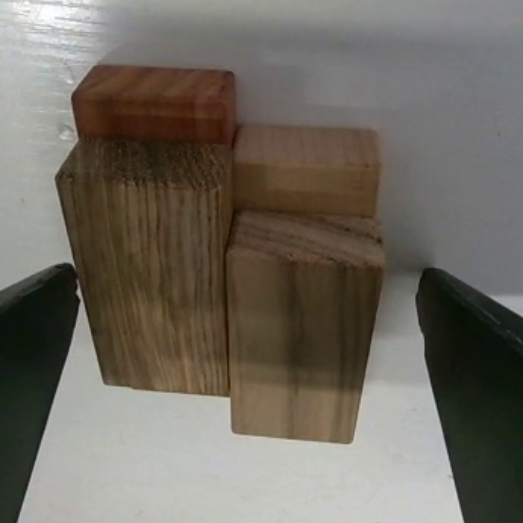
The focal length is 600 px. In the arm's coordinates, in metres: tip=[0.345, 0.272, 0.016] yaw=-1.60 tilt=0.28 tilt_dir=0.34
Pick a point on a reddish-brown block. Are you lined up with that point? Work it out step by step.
Reddish-brown block: pixel (122, 103)
Going straight down, the gripper lands at: (245, 281)
Error right in the image ~ -0.021 m
Error up in the image ~ 0.052 m
Image right, in the arm's axes = (cos(yaw), sin(yaw)) = (cos(-1.60), sin(-1.60)) = (-0.029, -1.000)
Image up, in the arm's axes = (-sin(yaw), cos(yaw)) = (1.000, -0.029)
Move = error right * image right + error up * image up = -0.021 * (-0.029, -1.000) + 0.052 * (1.000, -0.029) = (0.053, 0.019) m
New position = tip + move = (0.345, 0.272) + (0.053, 0.019) = (0.398, 0.291) m
Distance to move = sqrt(0.053**2 + 0.019**2) = 0.056 m
Lined up (within 0.02 m)? 0.056 >= 0.02, so no
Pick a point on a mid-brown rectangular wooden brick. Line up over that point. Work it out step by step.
Mid-brown rectangular wooden brick: pixel (144, 203)
Going straight down, the gripper lands at: (245, 281)
Error right in the image ~ -0.014 m
Error up in the image ~ 0.040 m
Image right, in the arm's axes = (cos(yaw), sin(yaw)) = (cos(-1.60), sin(-1.60)) = (-0.029, -1.000)
Image up, in the arm's axes = (-sin(yaw), cos(yaw)) = (1.000, -0.029)
Move = error right * image right + error up * image up = -0.014 * (-0.029, -1.000) + 0.040 * (1.000, -0.029) = (0.040, 0.013) m
New position = tip + move = (0.345, 0.272) + (0.040, 0.013) = (0.385, 0.285) m
Distance to move = sqrt(0.040**2 + 0.013**2) = 0.042 m
Lined up before moving (within 0.02 m)? 0.042 >= 0.02, so no
